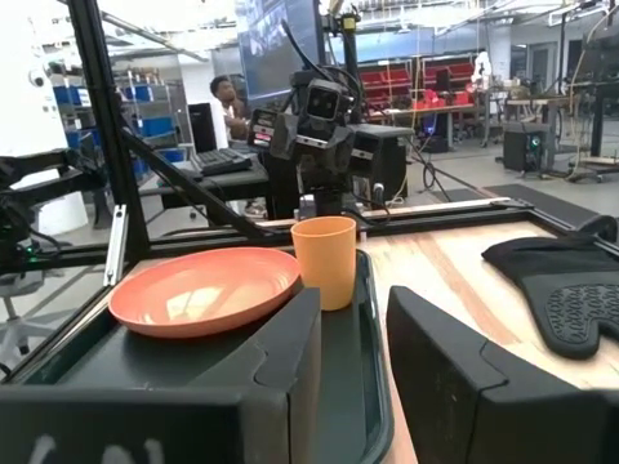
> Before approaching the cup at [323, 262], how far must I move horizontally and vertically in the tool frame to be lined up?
0.1 centimeters to the right, 14.5 centimeters down
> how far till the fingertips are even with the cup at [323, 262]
35.0 centimeters
